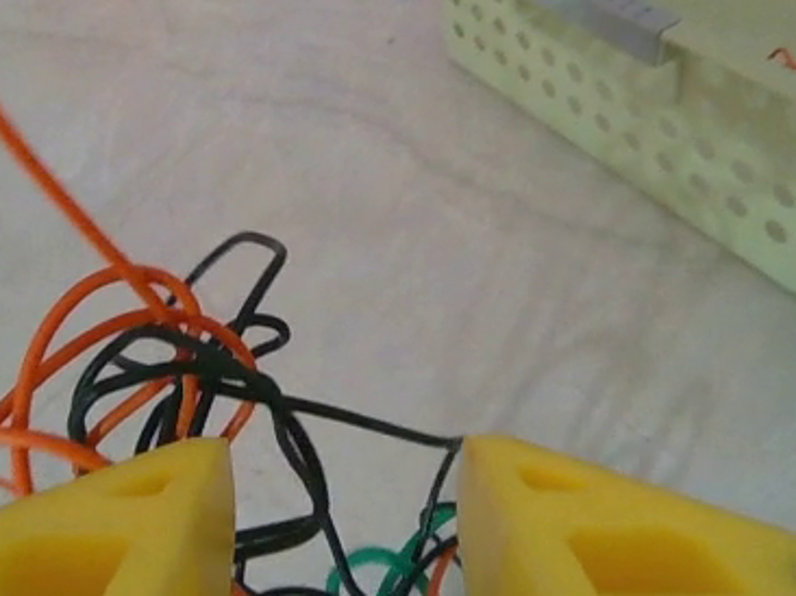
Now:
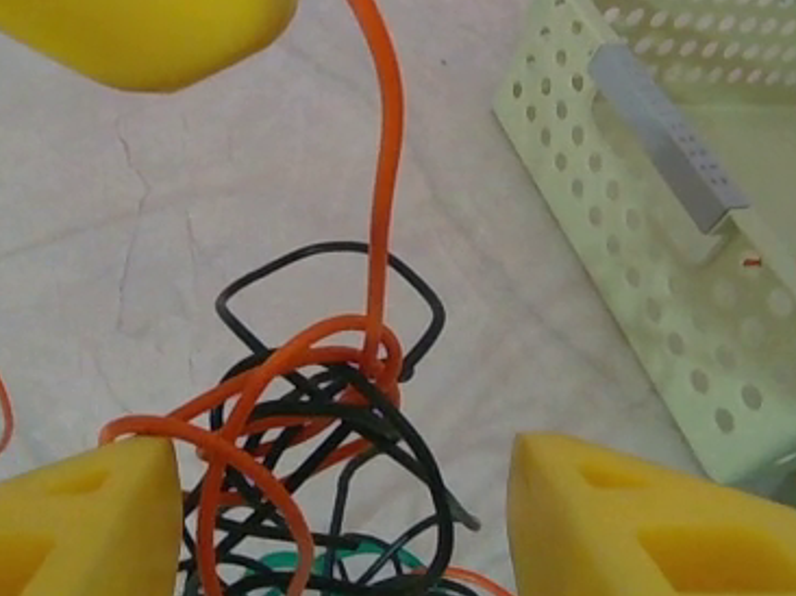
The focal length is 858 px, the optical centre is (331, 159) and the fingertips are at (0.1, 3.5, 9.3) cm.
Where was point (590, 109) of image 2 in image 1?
[519, 13]
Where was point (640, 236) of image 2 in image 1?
[618, 101]
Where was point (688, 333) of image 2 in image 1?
[703, 168]
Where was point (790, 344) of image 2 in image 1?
[784, 129]
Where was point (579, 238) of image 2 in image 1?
[576, 133]
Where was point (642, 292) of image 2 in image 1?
[648, 152]
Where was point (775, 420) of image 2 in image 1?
out of view
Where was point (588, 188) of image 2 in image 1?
[556, 83]
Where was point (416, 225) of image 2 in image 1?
[415, 197]
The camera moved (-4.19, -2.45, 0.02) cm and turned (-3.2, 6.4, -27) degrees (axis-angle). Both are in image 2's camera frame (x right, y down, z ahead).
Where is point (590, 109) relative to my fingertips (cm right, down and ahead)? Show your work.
Same point in image 1: (519, 13)
Lens distortion: small
Corrected for the turn = (519, 13) rotated by (3.2, -6.4, 27) degrees = (481, 47)
Parallax in x = 481 - 590 = -109 px
Pixels from centre = 481 - 331 = 150 px
Depth = (focal length * move right - pixels from centre * move ahead) / parallax = (858 * (-4.19) - 150 * 0.02) / (-109) = (-3595.02 - 3) / (-109) = -3598.02 / (-109) = 33.0 cm
Right of the camera = (x - centre x) * depth / focal length = (590 - 331) * 33.0 / 858 = 10.0 cm
Down from the camera = (y - centre y) * depth / focal length = (109 - 159) * 33.0 / 858 = -1.9 cm
Offset = (right, down, depth) - fingertips = (10.0, -1.9, 33.0) - (0.1, 3.5, 9.3) = (9.9, -5.4, 23.7) cm
Is that point where the fingertips would close? no
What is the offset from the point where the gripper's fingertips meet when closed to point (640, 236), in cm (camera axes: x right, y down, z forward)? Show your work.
Same point in image 1: (618, 101)
Lens distortion: small
Corrected for the turn = (618, 101) rotated by (3.2, -6.4, 27) degrees = (524, 168)
Parallax in x = 524 - 640 = -116 px
Pixels from centre = 524 - 331 = 193 px
Depth = (focal length * move right - pixels from centre * move ahead) / parallax = (858 * (-4.19) - 193 * 0.02) / (-116) = (-3595.02 - 3.86) / (-116) = -3598.88 / (-116) = 31.0 cm
Right of the camera = (x - centre x) * depth / focal length = (640 - 331) * 31.0 / 858 = 11.2 cm
Down from the camera = (y - centre y) * depth / focal length = (236 - 159) * 31.0 / 858 = 2.8 cm
Offset = (right, down, depth) - fingertips = (11.2, 2.8, 31.0) - (0.1, 3.5, 9.3) = (11.1, -0.7, 21.7) cm
Is that point where the fingertips would close? no
